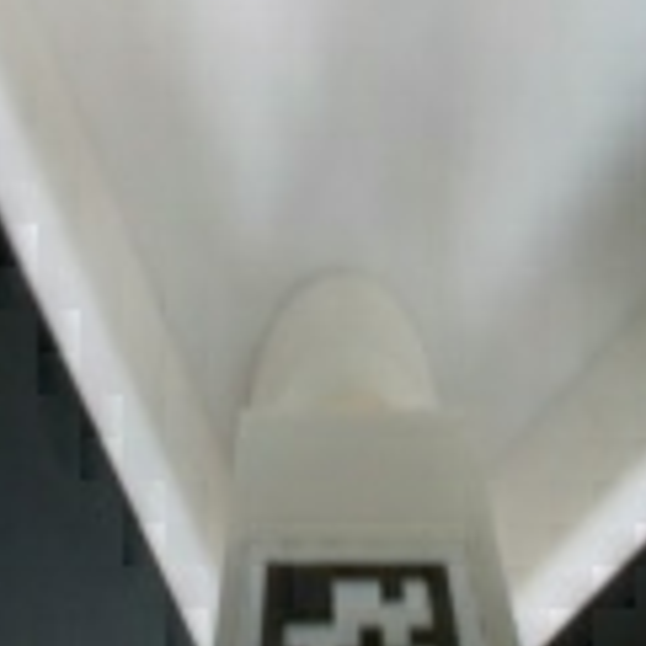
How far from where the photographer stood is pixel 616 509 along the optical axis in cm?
14.1

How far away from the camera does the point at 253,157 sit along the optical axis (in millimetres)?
147

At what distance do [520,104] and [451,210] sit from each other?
15mm

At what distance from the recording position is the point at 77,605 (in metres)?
0.161

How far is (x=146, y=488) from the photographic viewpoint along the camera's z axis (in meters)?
0.130

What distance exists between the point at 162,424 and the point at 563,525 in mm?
68

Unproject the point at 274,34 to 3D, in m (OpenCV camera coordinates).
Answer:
(-0.008, -0.027, 0.144)

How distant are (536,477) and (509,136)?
0.035 metres

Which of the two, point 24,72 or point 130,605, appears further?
point 130,605

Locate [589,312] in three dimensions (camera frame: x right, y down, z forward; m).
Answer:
(0.048, -0.001, 0.153)

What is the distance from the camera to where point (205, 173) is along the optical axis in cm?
14.7

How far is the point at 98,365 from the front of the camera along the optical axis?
0.128m

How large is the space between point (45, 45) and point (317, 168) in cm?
4.7

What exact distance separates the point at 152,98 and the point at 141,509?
0.133 feet

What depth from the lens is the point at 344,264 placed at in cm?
15.0

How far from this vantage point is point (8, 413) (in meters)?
0.155

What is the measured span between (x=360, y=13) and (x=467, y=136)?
2.2 centimetres

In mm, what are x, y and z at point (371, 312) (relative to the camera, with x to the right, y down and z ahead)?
(8, -1, 149)

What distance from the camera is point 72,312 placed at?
4.99 inches
